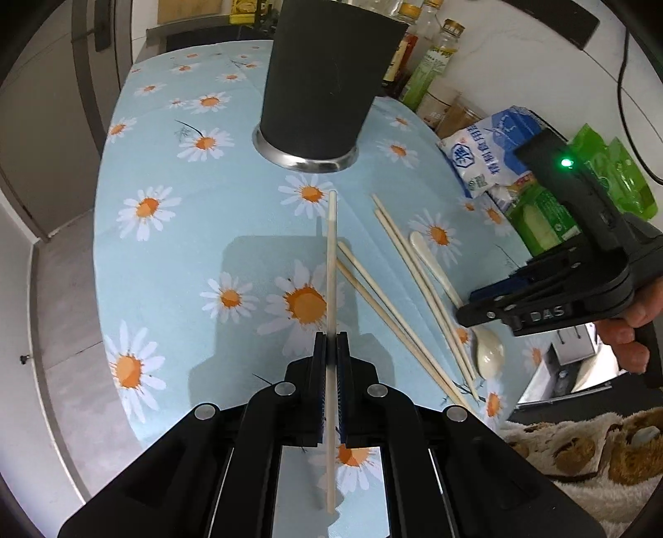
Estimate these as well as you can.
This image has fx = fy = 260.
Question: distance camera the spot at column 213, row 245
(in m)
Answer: Close to 0.175 meters.

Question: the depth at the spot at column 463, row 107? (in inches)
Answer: It's roughly 11.2 inches from the lens.

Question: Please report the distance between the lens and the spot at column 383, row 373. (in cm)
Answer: Its depth is about 16.8 centimeters.

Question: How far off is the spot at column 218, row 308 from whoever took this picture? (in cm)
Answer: Somewhere near 15.7 centimeters.

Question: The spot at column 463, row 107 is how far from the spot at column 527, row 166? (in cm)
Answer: I'd say 28.9 centimeters.

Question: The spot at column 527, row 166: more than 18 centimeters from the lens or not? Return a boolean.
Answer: false

